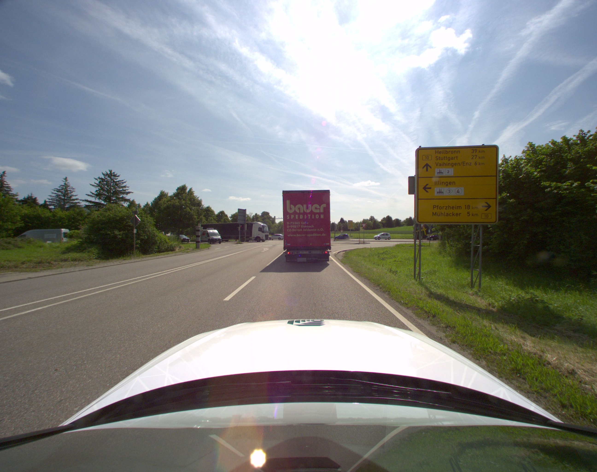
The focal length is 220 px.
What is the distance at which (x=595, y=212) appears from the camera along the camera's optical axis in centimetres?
693

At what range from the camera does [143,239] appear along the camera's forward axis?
2034 cm

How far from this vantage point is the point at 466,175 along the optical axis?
7274 millimetres

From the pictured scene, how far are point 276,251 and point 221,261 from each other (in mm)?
8036

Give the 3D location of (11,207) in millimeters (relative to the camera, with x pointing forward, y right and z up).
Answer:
(25224, -32857, 2991)

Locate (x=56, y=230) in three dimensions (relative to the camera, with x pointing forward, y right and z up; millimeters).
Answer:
(31450, -34617, 583)

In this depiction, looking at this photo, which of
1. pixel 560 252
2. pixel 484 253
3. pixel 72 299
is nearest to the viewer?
pixel 72 299

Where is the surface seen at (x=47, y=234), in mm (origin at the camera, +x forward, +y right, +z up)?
(31002, -35409, 20)

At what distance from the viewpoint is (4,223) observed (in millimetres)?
25169

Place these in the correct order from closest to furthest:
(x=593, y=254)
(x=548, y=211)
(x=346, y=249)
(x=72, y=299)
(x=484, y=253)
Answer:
(x=72, y=299)
(x=593, y=254)
(x=548, y=211)
(x=484, y=253)
(x=346, y=249)

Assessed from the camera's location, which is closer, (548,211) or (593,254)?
(593,254)

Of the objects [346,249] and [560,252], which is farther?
[346,249]

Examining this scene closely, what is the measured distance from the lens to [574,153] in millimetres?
7255

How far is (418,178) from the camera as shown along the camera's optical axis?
7.42m

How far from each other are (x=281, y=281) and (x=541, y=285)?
7717 mm

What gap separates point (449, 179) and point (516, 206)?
10.9 feet

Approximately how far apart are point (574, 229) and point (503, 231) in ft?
5.62

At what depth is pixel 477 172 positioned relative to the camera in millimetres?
7219

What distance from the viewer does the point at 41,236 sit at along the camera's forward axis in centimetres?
3077

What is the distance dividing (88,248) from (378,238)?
157 feet

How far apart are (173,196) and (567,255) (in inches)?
1722

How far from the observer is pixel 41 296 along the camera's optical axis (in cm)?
576

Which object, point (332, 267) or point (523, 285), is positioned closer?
point (523, 285)
